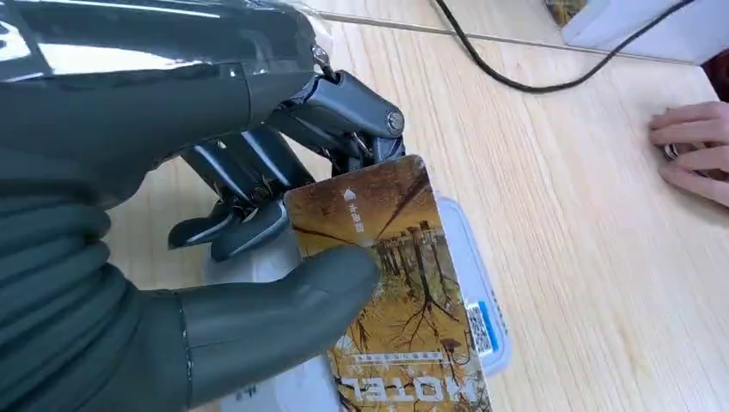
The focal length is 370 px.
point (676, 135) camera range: 330 mm
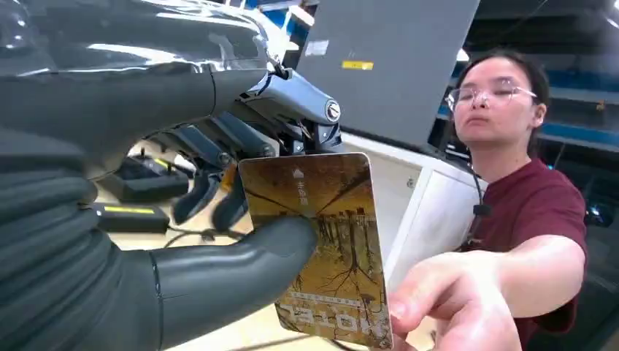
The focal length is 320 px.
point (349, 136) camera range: 454 mm
